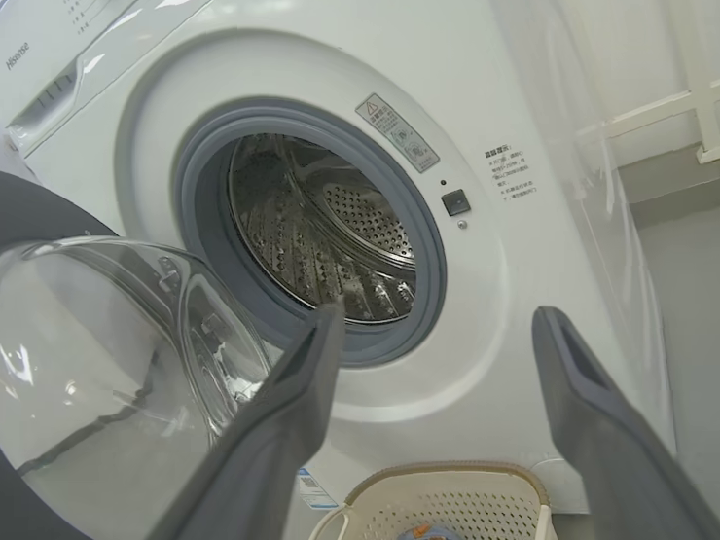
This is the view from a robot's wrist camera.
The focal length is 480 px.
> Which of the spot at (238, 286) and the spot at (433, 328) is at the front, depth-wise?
the spot at (433, 328)
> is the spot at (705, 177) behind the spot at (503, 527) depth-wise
yep
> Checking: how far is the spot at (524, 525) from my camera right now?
approximately 57 cm
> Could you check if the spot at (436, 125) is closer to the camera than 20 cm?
nope
